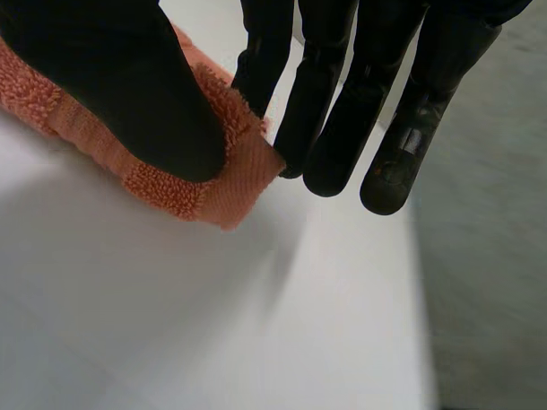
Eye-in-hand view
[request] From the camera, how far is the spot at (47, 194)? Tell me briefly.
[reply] I'd estimate 12.9 centimeters.
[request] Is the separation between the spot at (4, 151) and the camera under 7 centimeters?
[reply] Nope.
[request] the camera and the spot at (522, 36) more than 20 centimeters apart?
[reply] Yep.
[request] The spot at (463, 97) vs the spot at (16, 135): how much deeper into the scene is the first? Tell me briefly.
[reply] It's 38.7 centimeters deeper.
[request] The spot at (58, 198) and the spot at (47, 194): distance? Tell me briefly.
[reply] Roughly 0.4 centimeters in a straight line.
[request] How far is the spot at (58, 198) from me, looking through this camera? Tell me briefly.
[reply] It's 13.1 centimeters away.
